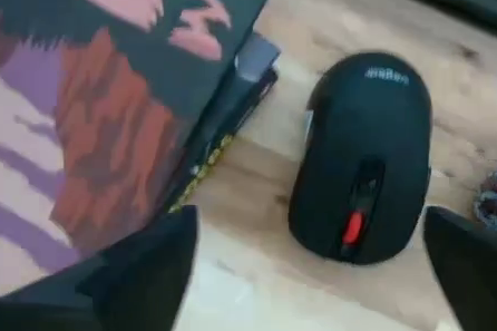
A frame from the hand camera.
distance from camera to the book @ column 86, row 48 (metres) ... 0.160
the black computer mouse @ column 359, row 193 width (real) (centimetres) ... 5.7
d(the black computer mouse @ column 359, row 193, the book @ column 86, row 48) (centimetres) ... 13.7
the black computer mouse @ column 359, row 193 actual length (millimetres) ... 99
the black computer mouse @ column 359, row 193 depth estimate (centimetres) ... 16.1
